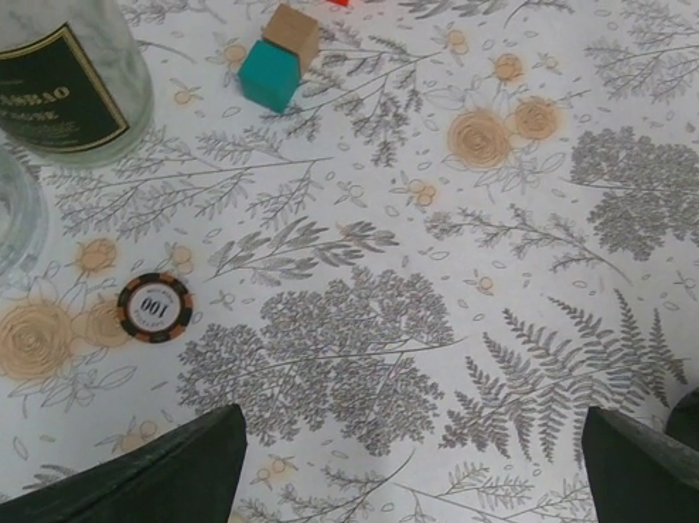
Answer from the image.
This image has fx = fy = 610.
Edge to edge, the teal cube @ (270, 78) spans 0.031 meters.
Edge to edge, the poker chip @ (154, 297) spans 0.039 meters.
